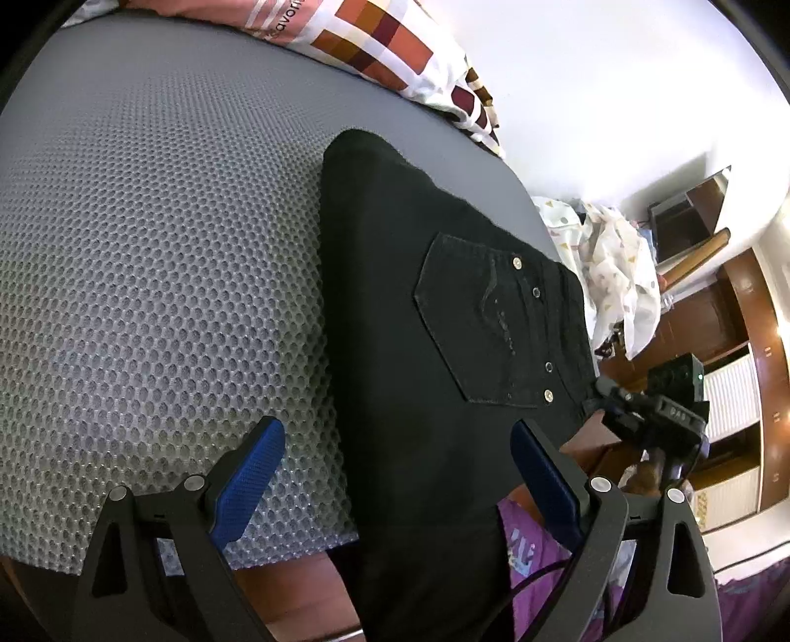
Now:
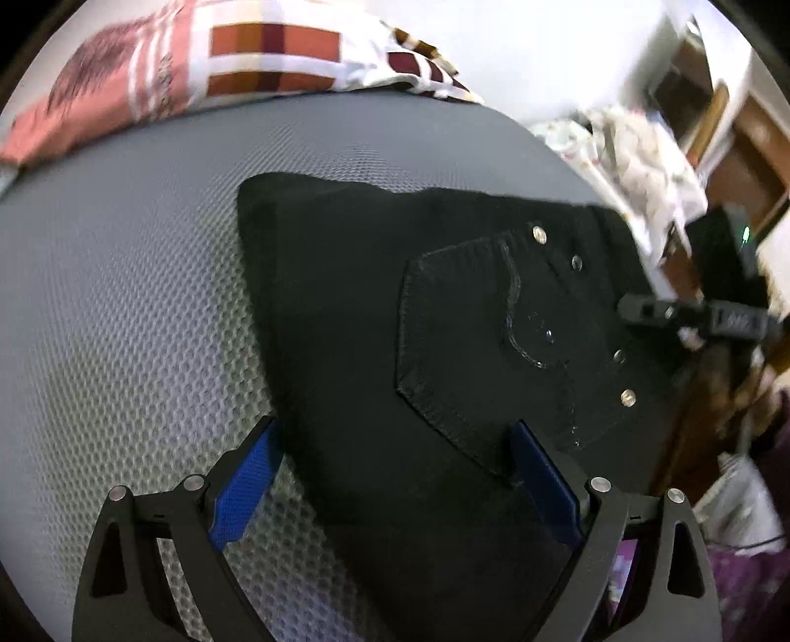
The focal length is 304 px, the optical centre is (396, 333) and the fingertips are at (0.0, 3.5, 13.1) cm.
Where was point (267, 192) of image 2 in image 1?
[368, 143]
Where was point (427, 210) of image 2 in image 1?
[457, 210]
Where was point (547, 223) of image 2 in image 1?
[525, 259]
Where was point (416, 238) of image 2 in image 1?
[445, 222]
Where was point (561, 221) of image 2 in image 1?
[535, 263]
